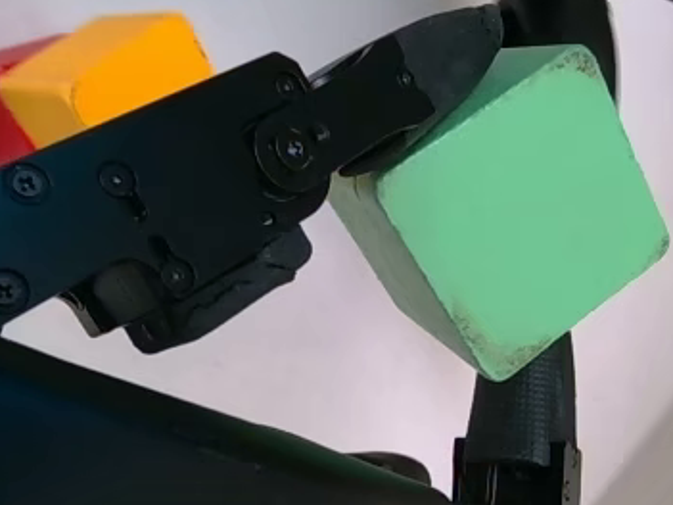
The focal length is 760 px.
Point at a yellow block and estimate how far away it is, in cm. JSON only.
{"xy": [123, 60], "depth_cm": 21.9}
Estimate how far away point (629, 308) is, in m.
0.77
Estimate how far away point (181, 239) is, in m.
0.08
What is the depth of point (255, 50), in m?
0.36
